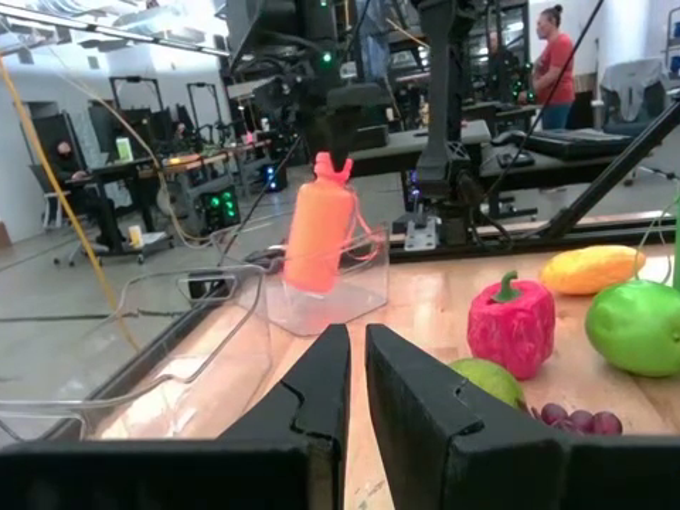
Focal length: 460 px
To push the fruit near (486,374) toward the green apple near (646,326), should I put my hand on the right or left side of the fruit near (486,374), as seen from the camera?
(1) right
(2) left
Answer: 2
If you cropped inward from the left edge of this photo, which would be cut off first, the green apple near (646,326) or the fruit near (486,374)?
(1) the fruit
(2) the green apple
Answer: 1
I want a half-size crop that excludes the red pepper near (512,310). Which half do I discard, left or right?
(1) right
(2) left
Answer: 1
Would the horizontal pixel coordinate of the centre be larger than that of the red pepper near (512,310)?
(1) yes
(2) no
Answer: 2
